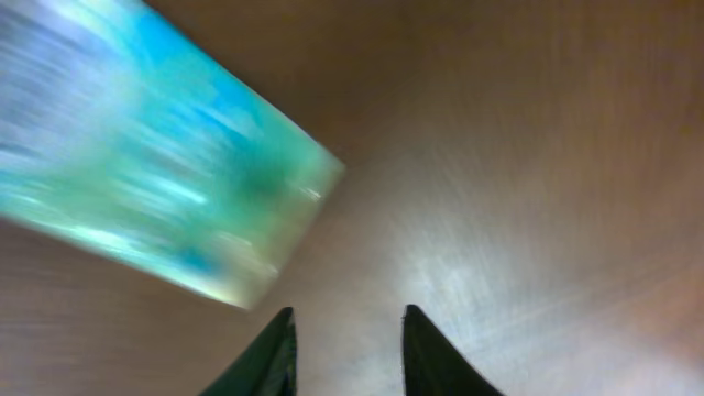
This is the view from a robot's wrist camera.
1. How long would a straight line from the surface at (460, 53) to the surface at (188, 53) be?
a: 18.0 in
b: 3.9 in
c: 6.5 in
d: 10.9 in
b
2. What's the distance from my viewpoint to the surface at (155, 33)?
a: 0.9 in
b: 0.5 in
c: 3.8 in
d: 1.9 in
c
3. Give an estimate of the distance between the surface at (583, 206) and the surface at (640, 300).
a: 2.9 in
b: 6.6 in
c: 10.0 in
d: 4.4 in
d
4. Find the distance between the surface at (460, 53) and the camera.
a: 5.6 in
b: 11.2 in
a
